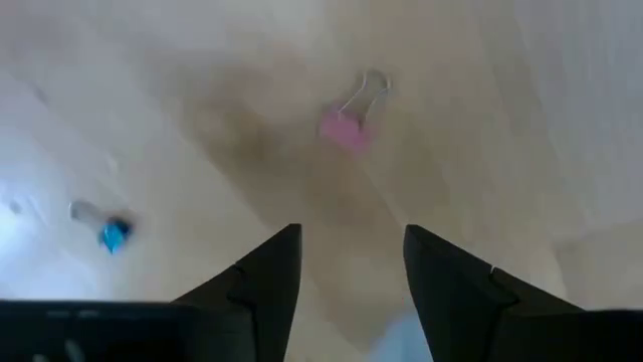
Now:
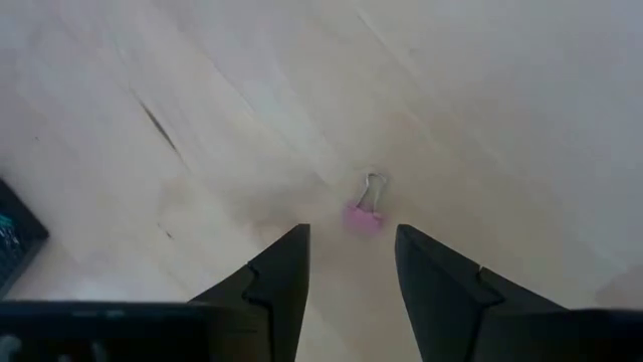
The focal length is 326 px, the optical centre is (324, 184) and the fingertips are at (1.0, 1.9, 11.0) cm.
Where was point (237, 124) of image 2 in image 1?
out of view
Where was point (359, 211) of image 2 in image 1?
[342, 118]
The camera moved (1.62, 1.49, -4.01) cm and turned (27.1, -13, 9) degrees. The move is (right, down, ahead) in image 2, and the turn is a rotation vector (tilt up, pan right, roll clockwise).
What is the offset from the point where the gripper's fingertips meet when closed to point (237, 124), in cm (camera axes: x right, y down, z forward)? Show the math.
In image 1: out of view, so can't triangulate
Estimated depth ~ 15.4 cm
Right of the camera = (x - centre x) * depth / focal length = (237 - 324) * 15.4 / 326 = -4.1 cm
Down from the camera = (y - centre y) * depth / focal length = (124 - 184) * 15.4 / 326 = -2.8 cm
Offset = (right, down, depth) - fingertips = (-4.1, -2.8, 15.4) - (1.0, 1.9, 11.0) = (-5.1, -4.7, 4.4) cm
Would closing now pinch that exact spot? no
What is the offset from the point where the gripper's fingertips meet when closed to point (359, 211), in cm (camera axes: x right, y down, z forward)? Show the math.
In image 1: (342, 118)
Lens distortion: small
Without the rotation = (342, 118) rotated by (-27.1, 13, -9) degrees = (422, 267)
Disparity in x = 422 - 359 = 63 px
Pixels from centre = 422 - 324 = 98 px
Depth = (focal length * move right - pixels from centre * move ahead) / disparity = (326 * 1.62 - 98 * (-4.01)) / 63 = (528.12 - (-392.98)) / 63 = 921.1 / 63 = 14.6 cm
Right of the camera = (x - centre x) * depth / focal length = (359 - 324) * 14.6 / 326 = 1.6 cm
Down from the camera = (y - centre y) * depth / focal length = (211 - 184) * 14.6 / 326 = 1.2 cm
Offset = (right, down, depth) - fingertips = (1.6, 1.2, 14.6) - (1.0, 1.9, 11.0) = (0.6, -0.7, 3.6) cm
Would closing now pinch that exact spot? no
